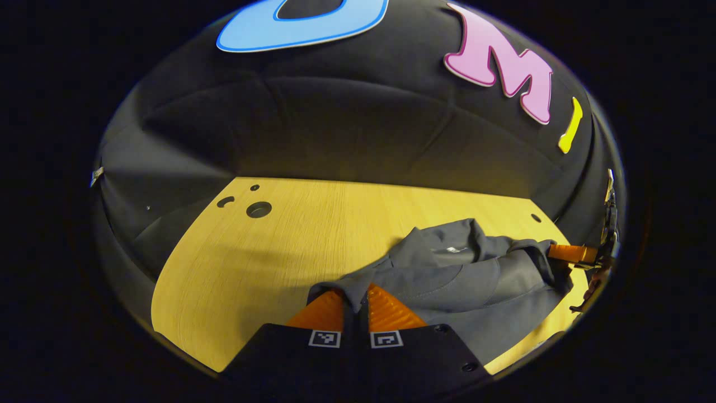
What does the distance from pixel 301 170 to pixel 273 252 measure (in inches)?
9.15

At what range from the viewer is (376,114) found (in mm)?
271

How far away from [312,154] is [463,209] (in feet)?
1.20

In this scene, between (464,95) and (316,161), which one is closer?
(464,95)

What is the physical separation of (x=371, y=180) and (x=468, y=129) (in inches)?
10.22

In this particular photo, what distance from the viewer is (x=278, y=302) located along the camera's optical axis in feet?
0.56

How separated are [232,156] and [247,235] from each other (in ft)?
0.77

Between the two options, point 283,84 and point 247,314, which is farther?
point 283,84

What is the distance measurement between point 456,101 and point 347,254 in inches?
13.92

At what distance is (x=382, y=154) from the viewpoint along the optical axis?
348 mm

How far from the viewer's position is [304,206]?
332mm

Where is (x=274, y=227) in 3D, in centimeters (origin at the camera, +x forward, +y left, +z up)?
(27.4, 13.7, -4.2)

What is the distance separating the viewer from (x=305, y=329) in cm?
6.5

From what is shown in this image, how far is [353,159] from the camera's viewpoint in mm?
362

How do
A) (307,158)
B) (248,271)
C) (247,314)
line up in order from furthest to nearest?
(307,158) → (248,271) → (247,314)

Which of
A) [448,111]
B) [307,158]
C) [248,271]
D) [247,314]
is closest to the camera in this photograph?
[247,314]

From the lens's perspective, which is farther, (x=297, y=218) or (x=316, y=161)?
(x=316, y=161)

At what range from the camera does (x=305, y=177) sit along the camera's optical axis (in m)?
0.41

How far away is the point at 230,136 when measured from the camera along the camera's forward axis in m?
0.28

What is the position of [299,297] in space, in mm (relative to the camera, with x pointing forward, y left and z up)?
(182, 70, -127)

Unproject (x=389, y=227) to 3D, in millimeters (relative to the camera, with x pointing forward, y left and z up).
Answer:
(302, -55, -44)

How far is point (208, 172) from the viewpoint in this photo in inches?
13.81

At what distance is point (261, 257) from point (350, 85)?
0.32 meters
